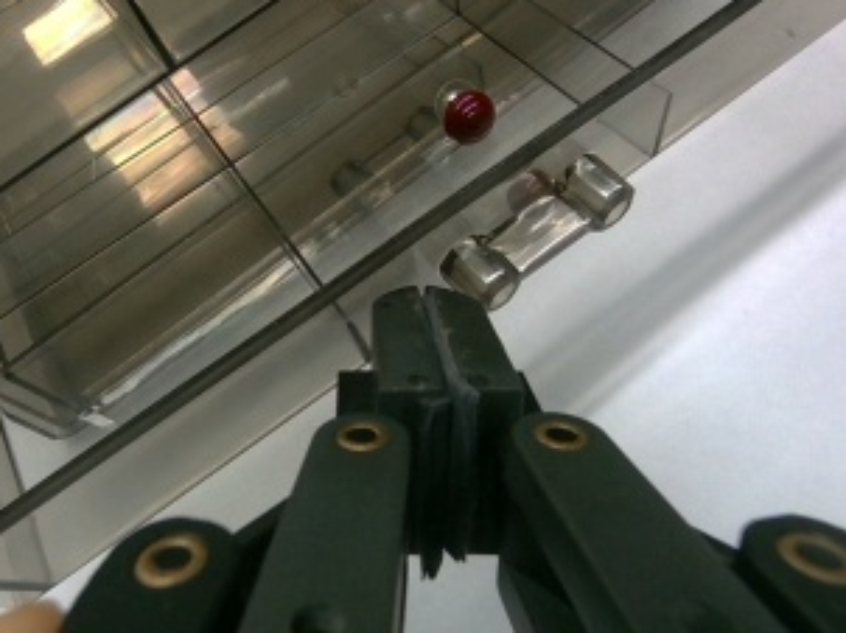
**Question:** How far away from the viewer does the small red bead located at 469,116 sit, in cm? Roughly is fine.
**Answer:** 18

